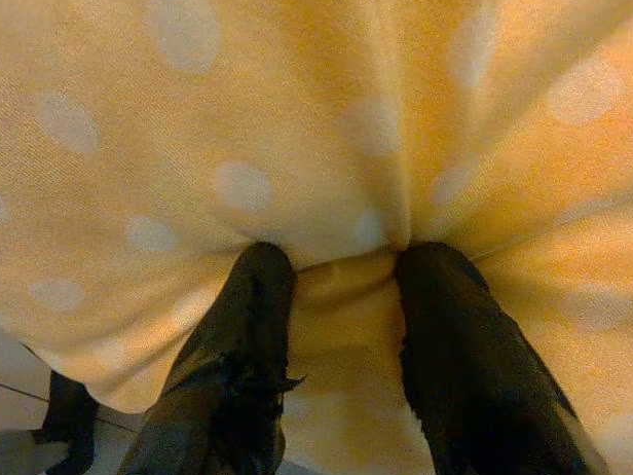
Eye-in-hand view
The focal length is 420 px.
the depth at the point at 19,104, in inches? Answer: 3.0 in
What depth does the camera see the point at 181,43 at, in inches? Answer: 2.5 in
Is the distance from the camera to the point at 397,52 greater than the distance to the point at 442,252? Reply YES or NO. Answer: NO
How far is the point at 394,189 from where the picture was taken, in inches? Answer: 3.1 in
